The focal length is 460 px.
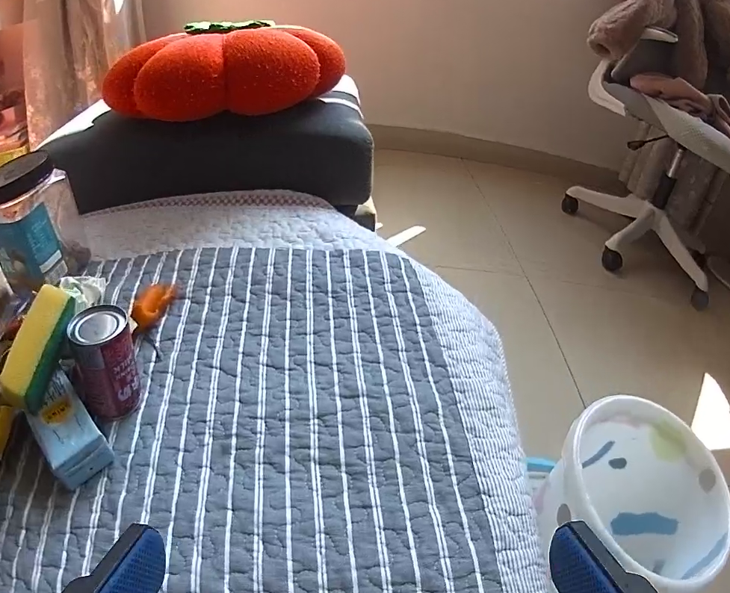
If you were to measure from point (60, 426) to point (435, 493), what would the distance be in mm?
297

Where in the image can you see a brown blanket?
(702, 1)

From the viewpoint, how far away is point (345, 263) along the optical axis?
1.733ft

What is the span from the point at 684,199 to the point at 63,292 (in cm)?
182.7

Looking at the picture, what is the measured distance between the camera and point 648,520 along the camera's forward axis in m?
0.38

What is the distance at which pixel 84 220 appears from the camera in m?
0.59

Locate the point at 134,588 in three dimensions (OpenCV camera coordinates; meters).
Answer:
(-0.053, 0.062, 0.078)

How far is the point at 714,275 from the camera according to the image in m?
1.34

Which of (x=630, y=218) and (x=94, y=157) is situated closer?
(x=94, y=157)

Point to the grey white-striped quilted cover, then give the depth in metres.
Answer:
[326,438], 0.351 metres

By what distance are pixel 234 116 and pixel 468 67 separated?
1.20 metres

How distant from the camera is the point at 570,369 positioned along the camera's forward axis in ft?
2.79

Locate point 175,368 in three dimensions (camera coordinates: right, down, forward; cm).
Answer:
(-17.5, 6.1, 39.6)

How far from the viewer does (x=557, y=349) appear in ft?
2.92

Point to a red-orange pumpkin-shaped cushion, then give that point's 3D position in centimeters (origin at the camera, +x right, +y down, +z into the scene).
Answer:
[226,69], at (-17.4, -30.5, 53.2)

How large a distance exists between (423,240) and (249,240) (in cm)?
67.5

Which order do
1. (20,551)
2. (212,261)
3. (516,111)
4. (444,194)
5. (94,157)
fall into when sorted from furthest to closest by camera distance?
(516,111) → (444,194) → (94,157) → (212,261) → (20,551)

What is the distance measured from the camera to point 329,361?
416 mm

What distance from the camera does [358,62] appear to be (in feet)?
4.93

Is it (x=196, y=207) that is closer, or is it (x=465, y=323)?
(x=465, y=323)
